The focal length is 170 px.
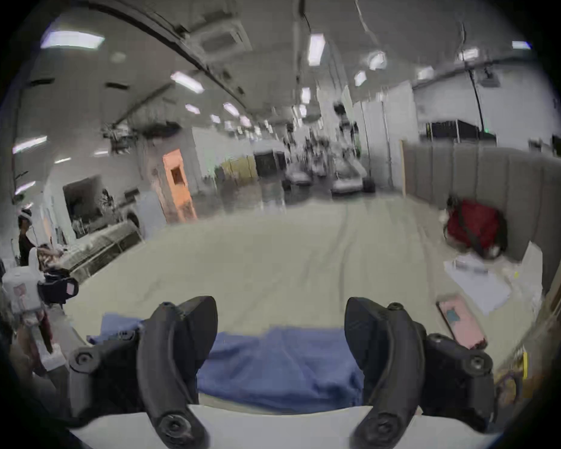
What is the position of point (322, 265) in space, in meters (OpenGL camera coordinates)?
(0.125, -0.123, -0.495)

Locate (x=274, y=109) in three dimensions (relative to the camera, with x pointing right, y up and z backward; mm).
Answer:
(-295, 5457, -6963)

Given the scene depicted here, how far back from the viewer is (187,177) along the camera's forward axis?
6.677m

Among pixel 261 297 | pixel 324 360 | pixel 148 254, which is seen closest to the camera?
pixel 324 360

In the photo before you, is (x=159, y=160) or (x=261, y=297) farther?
(x=159, y=160)

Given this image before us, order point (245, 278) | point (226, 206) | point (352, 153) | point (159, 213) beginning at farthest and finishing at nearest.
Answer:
point (226, 206), point (159, 213), point (352, 153), point (245, 278)

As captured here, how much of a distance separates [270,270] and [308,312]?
0.688 ft

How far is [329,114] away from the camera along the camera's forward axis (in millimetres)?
4888

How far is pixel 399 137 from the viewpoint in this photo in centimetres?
218.6

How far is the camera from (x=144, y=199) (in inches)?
87.52

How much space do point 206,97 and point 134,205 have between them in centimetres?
702.5

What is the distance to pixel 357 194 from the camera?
7.691 ft

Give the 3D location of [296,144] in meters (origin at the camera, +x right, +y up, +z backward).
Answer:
(0.355, 1.788, -3.556)

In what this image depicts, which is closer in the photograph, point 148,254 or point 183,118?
point 148,254

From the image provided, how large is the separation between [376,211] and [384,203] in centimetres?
14.9

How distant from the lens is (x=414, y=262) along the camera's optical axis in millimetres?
397

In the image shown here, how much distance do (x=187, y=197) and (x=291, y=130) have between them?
5.779 meters

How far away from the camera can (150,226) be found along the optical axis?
91.63 inches

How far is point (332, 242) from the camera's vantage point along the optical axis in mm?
612

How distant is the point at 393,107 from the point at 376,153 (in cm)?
122.2

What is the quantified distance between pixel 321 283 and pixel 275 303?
0.131m

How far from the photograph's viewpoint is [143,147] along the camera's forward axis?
18.032 ft

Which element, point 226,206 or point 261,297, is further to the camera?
point 226,206
